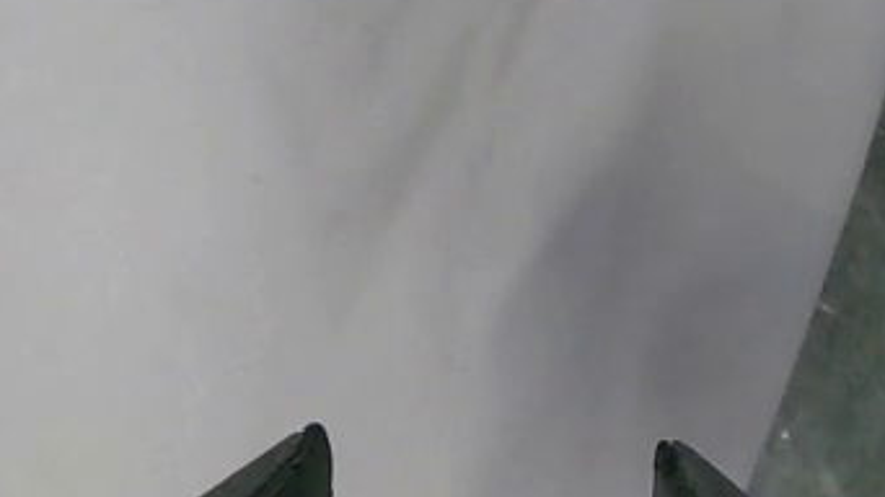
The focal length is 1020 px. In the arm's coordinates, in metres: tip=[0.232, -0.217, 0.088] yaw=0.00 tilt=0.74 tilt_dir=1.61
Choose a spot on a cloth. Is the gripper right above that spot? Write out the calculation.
Cloth: at (203, 81)
Where the gripper would land: (517, 368)
Gap right in the picture ≈ -0.069 m
Gap up in the picture ≈ 0.062 m
Picture right, in the arm's axes = (cos(yaw), sin(yaw)) = (cos(0.00), sin(0.00)) = (1.000, 0.000)
Picture up, in the arm's axes = (-sin(yaw), cos(yaw)) = (0.000, 1.000)
Move = gap right × picture right + gap up × picture up = -0.069 × (1.000, 0.000) + 0.062 × (0.000, 1.000) = (-0.069, 0.062) m
New position = tip + move = (0.232, -0.217) + (-0.069, 0.062) = (0.163, -0.155) m
Length of the move = √((-0.069)² + 0.062²) = 0.093 m
Lined up (within 0.02 m)? 0.093 ≥ 0.02, so no
